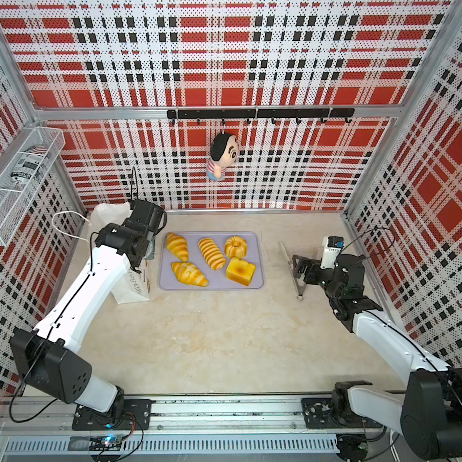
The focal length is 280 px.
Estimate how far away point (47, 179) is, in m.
1.023
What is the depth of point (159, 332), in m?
0.903
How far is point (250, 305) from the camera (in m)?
0.963
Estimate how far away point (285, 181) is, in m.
1.185
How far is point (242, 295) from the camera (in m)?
0.989
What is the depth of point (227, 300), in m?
0.970
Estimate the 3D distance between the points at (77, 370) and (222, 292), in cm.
60.5
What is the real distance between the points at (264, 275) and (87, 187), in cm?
80.2
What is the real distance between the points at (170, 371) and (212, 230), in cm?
56.3
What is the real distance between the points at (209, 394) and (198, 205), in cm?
76.5
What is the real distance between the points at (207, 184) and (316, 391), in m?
0.830
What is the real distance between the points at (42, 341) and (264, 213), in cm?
107.6
